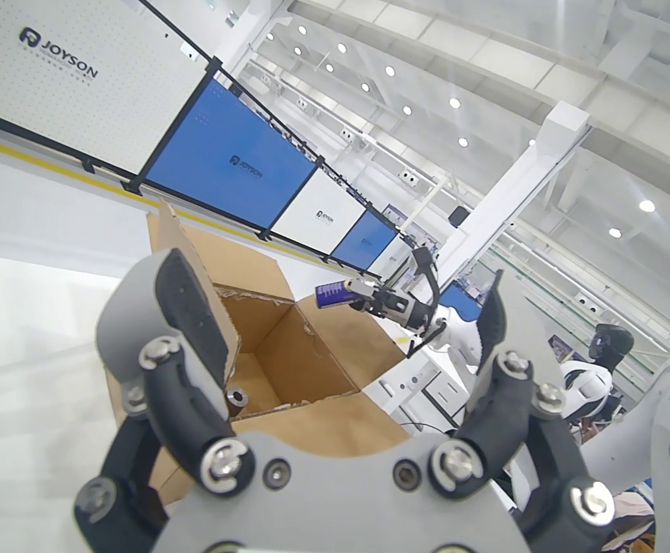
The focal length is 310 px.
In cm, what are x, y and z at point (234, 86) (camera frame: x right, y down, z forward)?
(-80.2, -151.5, 234.5)

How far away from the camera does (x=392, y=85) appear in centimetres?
865.3

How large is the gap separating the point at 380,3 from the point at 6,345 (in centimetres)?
1045.3

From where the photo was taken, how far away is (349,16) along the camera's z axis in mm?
7656

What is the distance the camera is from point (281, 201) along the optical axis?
3.50m

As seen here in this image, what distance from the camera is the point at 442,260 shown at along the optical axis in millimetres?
8212

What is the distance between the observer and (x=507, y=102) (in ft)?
25.18

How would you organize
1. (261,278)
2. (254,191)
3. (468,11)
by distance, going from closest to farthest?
(261,278) → (254,191) → (468,11)

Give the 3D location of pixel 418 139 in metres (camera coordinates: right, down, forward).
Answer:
(2.581, -4.242, 9.187)

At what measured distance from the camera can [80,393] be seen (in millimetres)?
395

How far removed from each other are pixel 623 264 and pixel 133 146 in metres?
11.52

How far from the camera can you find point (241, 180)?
2.98 meters

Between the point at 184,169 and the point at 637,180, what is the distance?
9.49 metres

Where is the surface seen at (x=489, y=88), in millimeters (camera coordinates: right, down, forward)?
(4073, -4973, 7607)

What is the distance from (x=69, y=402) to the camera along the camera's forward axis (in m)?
0.38

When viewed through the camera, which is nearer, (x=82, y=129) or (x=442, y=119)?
(x=82, y=129)

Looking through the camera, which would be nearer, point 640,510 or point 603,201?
point 640,510

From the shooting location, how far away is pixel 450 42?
7.30 m

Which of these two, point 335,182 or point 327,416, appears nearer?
point 327,416

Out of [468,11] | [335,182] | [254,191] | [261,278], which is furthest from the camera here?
[468,11]

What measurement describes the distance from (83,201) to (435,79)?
893.0 cm

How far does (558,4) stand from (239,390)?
9288 mm

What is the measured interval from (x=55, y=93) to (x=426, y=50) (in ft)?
29.04
